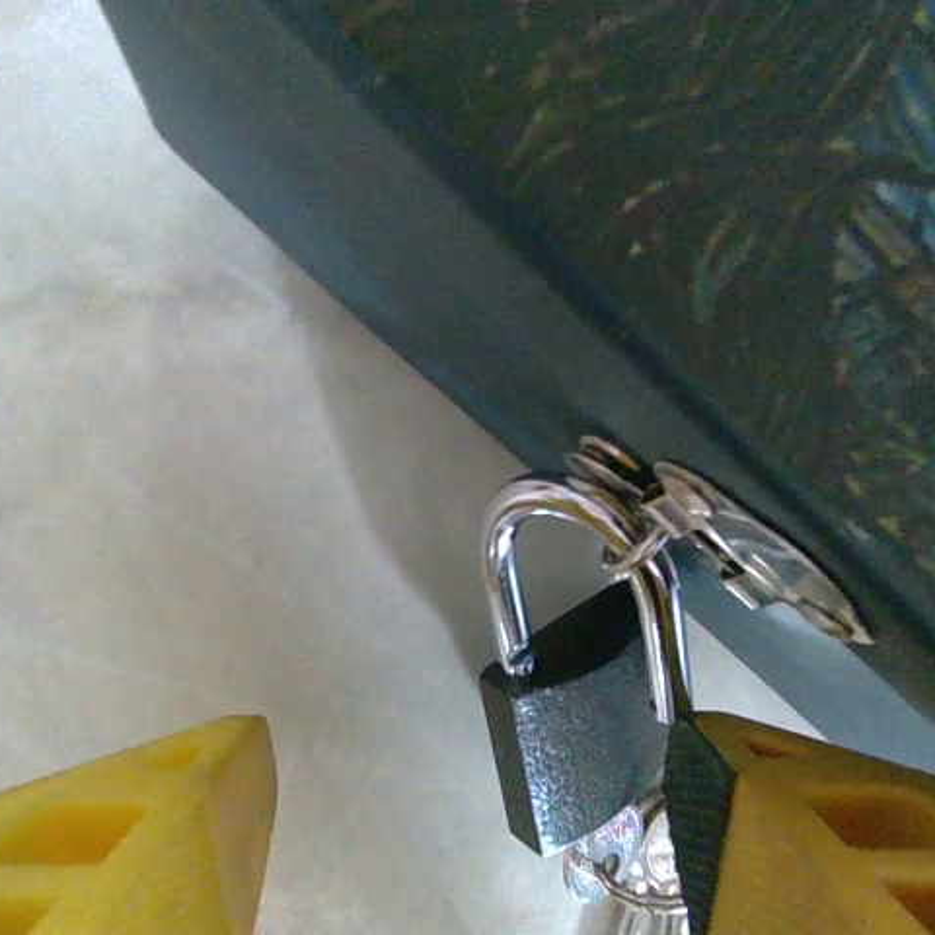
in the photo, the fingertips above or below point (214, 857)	above
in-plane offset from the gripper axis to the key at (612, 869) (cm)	2 right and 3 down
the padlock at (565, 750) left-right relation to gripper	right
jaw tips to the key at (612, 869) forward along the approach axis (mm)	8
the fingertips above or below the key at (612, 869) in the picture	above
